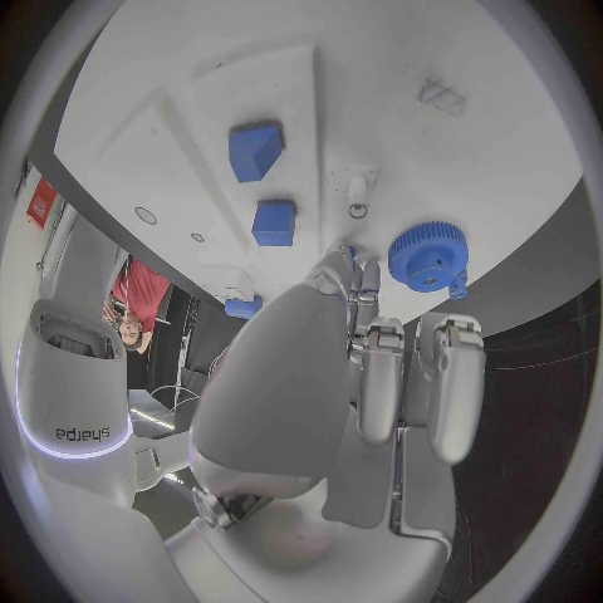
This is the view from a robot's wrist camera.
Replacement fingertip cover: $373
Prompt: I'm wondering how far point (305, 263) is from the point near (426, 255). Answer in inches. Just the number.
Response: 3.9

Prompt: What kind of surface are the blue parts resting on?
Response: They are on a smooth, white or pale grey surface with some raised and recessed shapes.

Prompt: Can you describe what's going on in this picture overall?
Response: A wide, round fisheye view shows a grey and white robot hand reaching toward a pale surface that holds several blue parts, including a toothed gear and some blocks. Another white robot part with a glowing ring is on the left, and a person in a red top appears upside down in the background.

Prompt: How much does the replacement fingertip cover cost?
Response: It costs $373.

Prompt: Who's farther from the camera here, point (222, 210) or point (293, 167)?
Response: point (222, 210)

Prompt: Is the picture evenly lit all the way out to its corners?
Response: No, the middle is bright but the corners fade to black around the round lens view.

